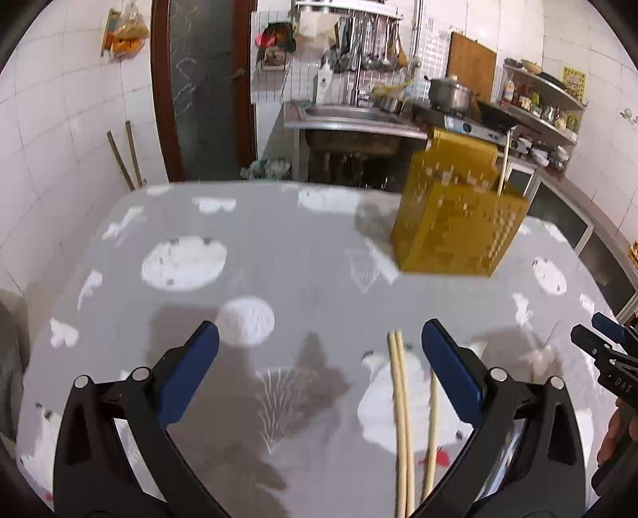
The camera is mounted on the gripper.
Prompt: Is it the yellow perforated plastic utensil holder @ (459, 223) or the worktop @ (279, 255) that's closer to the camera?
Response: the yellow perforated plastic utensil holder

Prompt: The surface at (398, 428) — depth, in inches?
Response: about 6.3 in

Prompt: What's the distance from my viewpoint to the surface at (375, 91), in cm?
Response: about 117.4 cm

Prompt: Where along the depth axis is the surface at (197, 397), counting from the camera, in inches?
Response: about 6.7 in

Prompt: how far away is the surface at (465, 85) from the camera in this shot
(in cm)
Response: about 114.7 cm

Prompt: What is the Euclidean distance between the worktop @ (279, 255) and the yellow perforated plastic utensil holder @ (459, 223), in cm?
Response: about 21.7 cm

